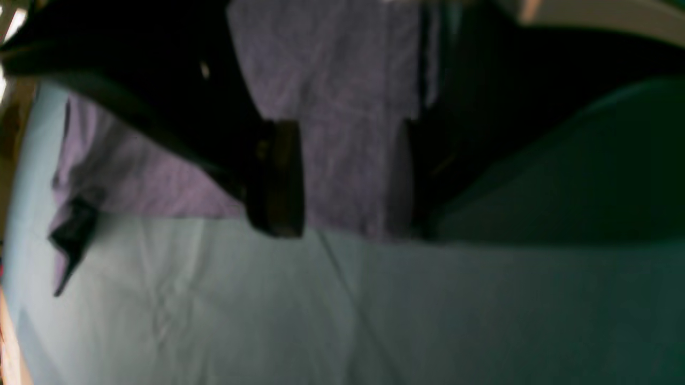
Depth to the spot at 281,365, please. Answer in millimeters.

140 mm

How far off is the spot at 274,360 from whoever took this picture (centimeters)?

14.3 cm

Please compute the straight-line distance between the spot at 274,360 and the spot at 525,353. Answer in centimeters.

11.1 cm

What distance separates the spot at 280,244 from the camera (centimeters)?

15.7 cm

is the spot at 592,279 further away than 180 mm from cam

no

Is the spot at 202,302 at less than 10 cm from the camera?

no

